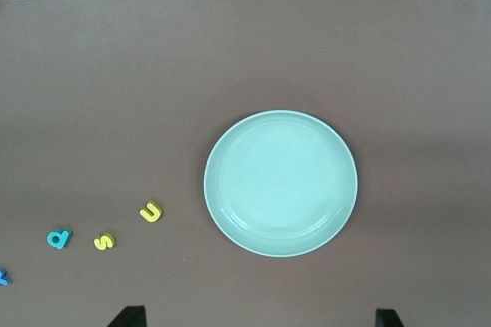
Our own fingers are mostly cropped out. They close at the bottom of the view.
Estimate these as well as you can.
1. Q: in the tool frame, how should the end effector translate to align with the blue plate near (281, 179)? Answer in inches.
0.1in to the right / 0.6in up
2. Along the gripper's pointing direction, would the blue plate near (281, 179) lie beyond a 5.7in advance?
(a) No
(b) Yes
(b) Yes
